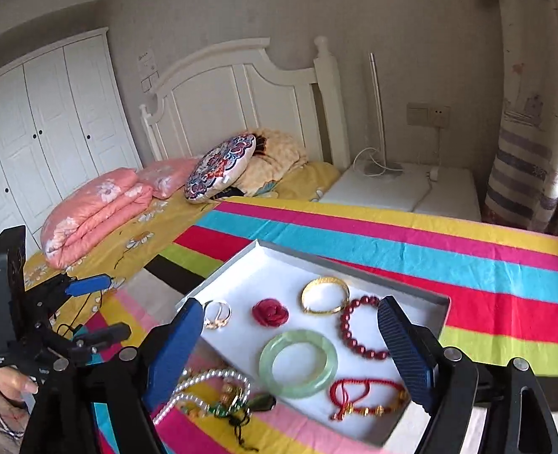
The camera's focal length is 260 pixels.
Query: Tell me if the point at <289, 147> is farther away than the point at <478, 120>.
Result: Yep.
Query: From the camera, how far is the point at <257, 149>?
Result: About 1.106 m.
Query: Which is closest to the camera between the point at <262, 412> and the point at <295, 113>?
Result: The point at <262, 412>.
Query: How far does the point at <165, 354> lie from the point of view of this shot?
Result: About 0.078 m.
